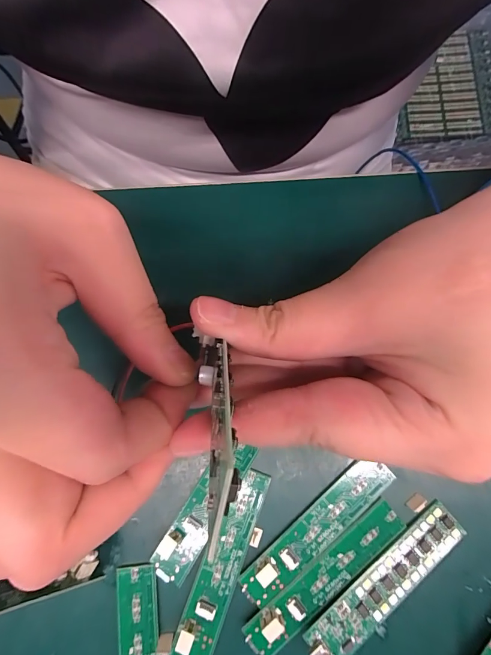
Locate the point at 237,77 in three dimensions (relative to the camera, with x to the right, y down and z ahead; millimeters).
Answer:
(-4, -118, 167)

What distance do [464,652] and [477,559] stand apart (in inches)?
1.45

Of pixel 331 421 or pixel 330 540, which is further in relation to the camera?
pixel 330 540

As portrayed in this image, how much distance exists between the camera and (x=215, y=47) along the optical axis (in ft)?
0.526

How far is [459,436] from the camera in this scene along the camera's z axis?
0.262ft

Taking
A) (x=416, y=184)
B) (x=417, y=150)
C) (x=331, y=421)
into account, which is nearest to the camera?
(x=331, y=421)

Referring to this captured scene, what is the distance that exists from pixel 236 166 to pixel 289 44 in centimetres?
11.3

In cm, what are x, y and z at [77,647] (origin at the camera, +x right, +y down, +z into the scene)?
(-7.4, 14.1, 15.8)

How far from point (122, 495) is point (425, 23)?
21.2cm

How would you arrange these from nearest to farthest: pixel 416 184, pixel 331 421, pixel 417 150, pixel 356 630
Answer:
1. pixel 331 421
2. pixel 356 630
3. pixel 416 184
4. pixel 417 150

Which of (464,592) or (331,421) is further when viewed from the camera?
(464,592)

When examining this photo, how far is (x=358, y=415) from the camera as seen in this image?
0.290 ft

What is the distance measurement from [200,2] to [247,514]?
22.8cm

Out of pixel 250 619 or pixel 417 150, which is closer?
pixel 250 619

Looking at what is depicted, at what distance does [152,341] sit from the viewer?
108mm

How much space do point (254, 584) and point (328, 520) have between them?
43 millimetres

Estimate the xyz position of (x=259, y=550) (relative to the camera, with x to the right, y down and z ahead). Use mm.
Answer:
(6, 101, 162)

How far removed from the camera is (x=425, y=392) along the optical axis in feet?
0.276

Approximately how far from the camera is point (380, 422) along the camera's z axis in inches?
3.37

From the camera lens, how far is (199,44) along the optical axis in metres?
0.160

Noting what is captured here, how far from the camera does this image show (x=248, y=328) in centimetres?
10.4

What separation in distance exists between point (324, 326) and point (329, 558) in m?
0.121

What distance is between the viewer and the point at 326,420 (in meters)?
0.091
